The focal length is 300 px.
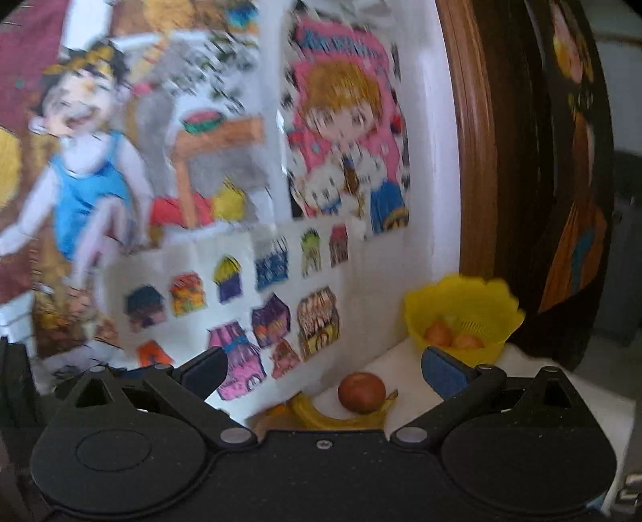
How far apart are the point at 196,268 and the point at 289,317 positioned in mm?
153

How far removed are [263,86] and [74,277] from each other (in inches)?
12.25

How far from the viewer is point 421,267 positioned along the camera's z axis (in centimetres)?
61.0

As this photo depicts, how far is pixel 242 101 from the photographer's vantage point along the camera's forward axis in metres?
0.30

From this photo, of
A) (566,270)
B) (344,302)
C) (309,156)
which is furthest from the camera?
(566,270)

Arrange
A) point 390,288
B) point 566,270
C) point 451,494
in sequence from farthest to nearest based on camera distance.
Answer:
point 566,270
point 390,288
point 451,494

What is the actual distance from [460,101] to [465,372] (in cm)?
54.8

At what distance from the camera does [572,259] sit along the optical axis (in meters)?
0.75

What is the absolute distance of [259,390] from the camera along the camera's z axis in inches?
15.91

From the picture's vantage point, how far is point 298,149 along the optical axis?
37.1cm

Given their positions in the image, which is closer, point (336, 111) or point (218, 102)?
point (218, 102)

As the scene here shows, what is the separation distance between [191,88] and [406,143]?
380 millimetres

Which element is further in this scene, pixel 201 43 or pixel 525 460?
pixel 201 43

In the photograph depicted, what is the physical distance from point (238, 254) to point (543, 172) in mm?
742

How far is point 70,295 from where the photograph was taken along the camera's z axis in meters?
0.23

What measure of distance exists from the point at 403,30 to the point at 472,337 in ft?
1.96

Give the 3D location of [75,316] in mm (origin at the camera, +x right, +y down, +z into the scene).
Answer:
(-269, 43, 240)

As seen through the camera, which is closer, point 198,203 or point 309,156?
point 198,203

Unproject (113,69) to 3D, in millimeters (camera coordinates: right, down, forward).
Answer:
(-221, -217, 199)

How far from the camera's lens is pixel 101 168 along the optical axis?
0.748 ft

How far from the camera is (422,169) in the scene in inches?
21.39

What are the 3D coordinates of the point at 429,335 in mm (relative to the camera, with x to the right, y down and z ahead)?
(187, 105, 502)

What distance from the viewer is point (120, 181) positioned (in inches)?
9.69
